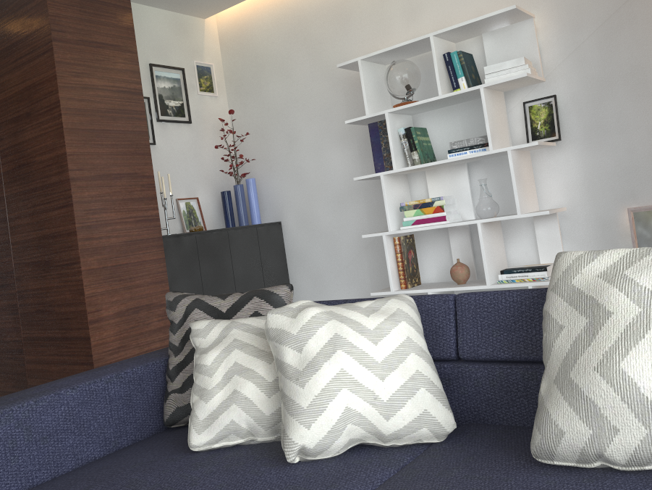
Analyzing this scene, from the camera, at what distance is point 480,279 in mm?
3841

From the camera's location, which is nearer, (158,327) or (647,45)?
(647,45)

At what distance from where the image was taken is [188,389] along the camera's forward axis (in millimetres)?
1859

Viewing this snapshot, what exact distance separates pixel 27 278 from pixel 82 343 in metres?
0.61

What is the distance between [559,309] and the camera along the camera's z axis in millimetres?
1335

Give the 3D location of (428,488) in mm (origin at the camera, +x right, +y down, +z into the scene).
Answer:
(192, 455, 1242)

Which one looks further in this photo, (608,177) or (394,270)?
(394,270)

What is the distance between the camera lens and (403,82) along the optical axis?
369 centimetres

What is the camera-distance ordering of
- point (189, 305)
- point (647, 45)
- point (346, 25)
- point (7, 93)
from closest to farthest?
point (189, 305), point (647, 45), point (7, 93), point (346, 25)

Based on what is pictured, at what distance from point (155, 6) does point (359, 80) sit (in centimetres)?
157

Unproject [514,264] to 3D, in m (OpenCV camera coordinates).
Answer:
(1.09, 0.11, 3.73)

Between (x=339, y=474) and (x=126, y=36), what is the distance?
3.12 meters

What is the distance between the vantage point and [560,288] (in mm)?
1363

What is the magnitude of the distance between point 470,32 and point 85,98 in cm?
218

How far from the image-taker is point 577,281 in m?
1.34

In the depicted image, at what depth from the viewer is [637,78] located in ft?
10.6

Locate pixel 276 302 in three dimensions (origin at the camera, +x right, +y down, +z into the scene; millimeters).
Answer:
(-148, 171, 1931)

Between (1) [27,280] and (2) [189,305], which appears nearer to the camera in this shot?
(2) [189,305]

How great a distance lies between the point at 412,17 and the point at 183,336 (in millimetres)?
2794

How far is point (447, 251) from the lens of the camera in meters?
3.97

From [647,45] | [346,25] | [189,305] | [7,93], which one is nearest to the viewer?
[189,305]

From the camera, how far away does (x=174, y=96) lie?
4.52m

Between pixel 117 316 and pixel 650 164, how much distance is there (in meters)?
2.90
